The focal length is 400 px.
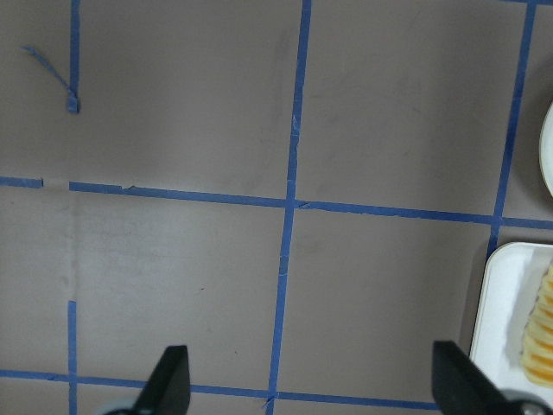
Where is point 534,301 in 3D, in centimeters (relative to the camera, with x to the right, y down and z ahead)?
(30.5, 11.2, 47.6)

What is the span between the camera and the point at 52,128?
0.44 meters

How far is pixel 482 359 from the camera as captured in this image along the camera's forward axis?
19.23 inches

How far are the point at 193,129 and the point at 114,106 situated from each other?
0.09m

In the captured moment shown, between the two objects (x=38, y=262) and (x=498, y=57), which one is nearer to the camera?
(x=498, y=57)

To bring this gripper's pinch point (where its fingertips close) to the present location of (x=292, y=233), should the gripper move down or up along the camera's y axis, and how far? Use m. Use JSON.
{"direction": "up", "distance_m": 0.028}

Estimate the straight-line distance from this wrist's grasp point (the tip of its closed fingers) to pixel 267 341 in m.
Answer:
0.34

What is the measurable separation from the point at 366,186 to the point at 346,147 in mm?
50

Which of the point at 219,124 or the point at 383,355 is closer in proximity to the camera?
the point at 219,124

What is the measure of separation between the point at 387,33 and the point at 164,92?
24.8 cm

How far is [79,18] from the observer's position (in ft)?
1.40

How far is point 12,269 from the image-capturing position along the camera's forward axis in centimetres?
46.9

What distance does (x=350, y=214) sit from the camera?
1.512 feet

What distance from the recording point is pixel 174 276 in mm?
471

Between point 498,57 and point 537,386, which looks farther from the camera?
point 537,386

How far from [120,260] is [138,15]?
0.27 metres

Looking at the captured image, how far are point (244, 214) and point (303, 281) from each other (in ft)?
0.34

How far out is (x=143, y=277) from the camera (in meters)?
0.47

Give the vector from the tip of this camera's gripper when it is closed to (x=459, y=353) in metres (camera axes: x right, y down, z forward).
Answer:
(0.048, -0.010, -0.028)

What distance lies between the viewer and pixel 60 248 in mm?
465

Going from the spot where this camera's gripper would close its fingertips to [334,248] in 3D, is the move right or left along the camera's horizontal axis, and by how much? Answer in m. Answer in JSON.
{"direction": "right", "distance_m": 0.054}

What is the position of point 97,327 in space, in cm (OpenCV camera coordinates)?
(-21.7, 14.4, 48.1)

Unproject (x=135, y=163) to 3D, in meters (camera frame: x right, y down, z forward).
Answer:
(-0.160, -0.049, 0.450)

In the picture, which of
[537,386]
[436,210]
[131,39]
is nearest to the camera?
[131,39]

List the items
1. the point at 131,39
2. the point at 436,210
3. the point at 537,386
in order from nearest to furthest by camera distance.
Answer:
the point at 131,39 → the point at 436,210 → the point at 537,386

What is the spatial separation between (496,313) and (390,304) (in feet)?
0.42

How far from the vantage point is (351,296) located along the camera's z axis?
47.6 cm
